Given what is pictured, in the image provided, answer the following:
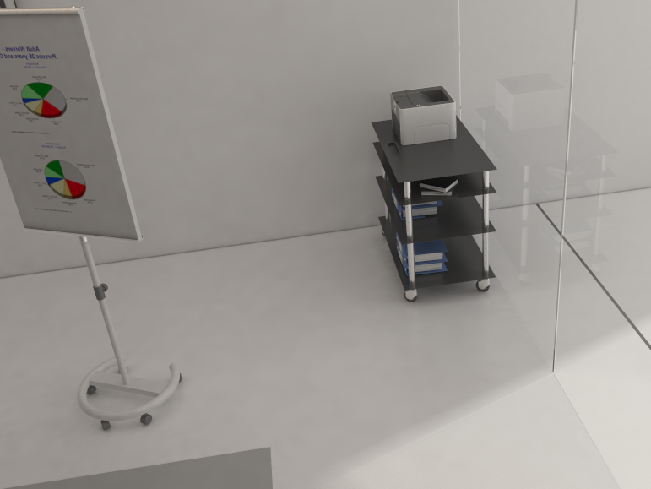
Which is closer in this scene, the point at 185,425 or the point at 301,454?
the point at 301,454

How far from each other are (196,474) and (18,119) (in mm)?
1828

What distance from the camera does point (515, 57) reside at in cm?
383

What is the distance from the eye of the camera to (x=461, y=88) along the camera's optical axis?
5.04 m

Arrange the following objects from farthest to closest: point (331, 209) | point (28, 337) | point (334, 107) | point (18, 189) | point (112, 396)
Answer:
point (331, 209) → point (334, 107) → point (28, 337) → point (112, 396) → point (18, 189)

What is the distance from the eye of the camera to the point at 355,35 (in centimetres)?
485

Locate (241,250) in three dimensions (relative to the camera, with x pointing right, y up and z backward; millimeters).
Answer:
(-610, -43, -5431)

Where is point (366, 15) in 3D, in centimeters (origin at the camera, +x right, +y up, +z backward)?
(26, 147, -479)

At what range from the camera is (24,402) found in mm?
4194

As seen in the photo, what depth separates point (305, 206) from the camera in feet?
17.8

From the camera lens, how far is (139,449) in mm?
3774

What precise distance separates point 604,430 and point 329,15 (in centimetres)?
297

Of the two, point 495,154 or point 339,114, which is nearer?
point 495,154

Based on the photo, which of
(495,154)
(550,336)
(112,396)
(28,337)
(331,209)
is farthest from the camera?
(331,209)

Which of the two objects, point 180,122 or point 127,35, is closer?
point 127,35

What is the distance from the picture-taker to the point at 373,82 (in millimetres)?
5014

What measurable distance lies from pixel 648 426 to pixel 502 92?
2012 mm

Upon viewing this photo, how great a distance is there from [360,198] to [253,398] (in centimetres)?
193

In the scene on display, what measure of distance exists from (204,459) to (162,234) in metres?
2.15

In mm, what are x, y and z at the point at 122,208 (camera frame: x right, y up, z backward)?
(-919, 165, -3422)

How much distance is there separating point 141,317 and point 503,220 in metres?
2.35

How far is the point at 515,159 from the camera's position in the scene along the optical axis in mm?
4067

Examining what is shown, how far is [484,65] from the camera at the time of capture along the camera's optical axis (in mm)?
4419
